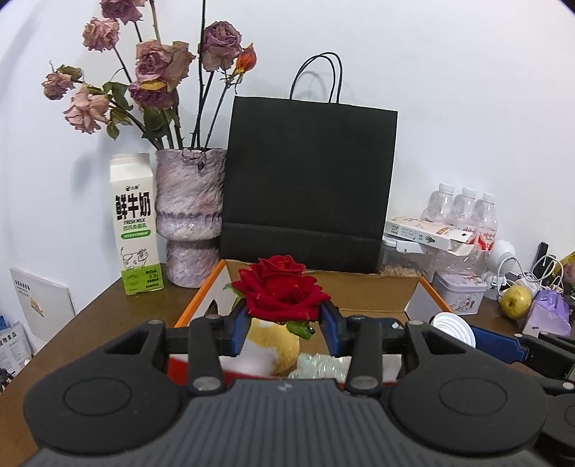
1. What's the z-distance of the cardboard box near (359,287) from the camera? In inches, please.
16 in
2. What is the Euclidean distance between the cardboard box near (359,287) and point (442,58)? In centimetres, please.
51 cm
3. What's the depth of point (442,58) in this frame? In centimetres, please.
40 cm
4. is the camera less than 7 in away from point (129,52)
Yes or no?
no
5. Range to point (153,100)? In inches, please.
11 in
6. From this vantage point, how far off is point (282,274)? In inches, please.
6 in
